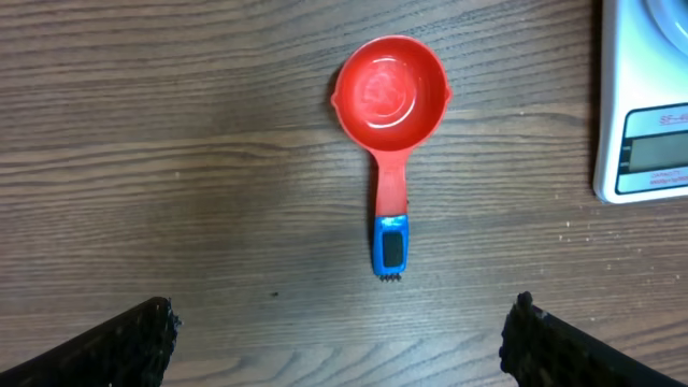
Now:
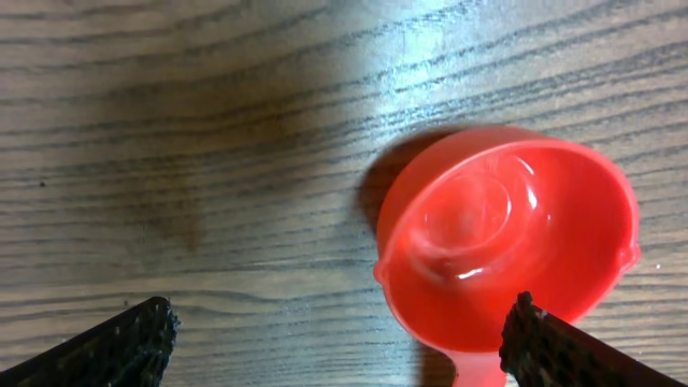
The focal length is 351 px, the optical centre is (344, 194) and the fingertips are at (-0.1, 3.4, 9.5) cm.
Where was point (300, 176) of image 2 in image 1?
[297, 78]
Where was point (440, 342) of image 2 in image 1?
[369, 145]
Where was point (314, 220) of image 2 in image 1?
[307, 101]
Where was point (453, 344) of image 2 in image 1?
[376, 147]
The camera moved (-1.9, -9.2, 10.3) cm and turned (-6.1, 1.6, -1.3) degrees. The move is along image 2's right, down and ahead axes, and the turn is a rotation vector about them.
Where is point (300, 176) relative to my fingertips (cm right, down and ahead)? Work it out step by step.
Match in image 1: (297, 78)
Lens distortion: small
Corrected for the turn = (297, 78) rotated by (6.1, -1.6, 1.3) degrees = (288, 33)
Disparity in y = 33 - 176 = -143 px
Pixels from centre = 33 - 194 = -161 px
Depth = (focal length * move down - pixels from centre * move ahead) / disparity = (351 * (-9.2) - (-161) * 10.3) / (-143) = (-3229.2 - (-1658.3)) / (-143) = -1570.9 / (-143) = 11.0 cm
Right of the camera = (x - centre x) * depth / focal length = (300 - 344) * 11.0 / 351 = -1.4 cm
Down from the camera = (y - centre y) * depth / focal length = (176 - 194) * 11.0 / 351 = -0.6 cm
From the fingertips = (right, down, depth) - fingertips = (-1.4, -0.6, 11.0) - (-0.1, 3.4, 9.5) = (-1.3, -4.0, 1.5) cm
Between the fingers? no
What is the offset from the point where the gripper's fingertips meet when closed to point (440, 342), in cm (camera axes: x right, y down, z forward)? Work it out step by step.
Match in image 1: (369, 145)
Lens distortion: small
Corrected for the turn = (369, 145) rotated by (6.1, -1.6, 1.3) degrees = (361, 107)
Disparity in y = 107 - 342 = -235 px
Pixels from centre = 107 - 194 = -87 px
Depth = (focal length * move down - pixels from centre * move ahead) / disparity = (351 * (-9.2) - (-87) * 10.3) / (-235) = (-3229.2 - (-896.1)) / (-235) = -2333.1 / (-235) = 9.9 cm
Right of the camera = (x - centre x) * depth / focal length = (440 - 344) * 9.9 / 351 = 2.7 cm
Down from the camera = (y - centre y) * depth / focal length = (342 - 194) * 9.9 / 351 = 4.2 cm
From the fingertips = (right, down, depth) - fingertips = (2.7, 4.2, 9.9) - (-0.1, 3.4, 9.5) = (2.8, 0.8, 0.4) cm
Between the fingers? maybe
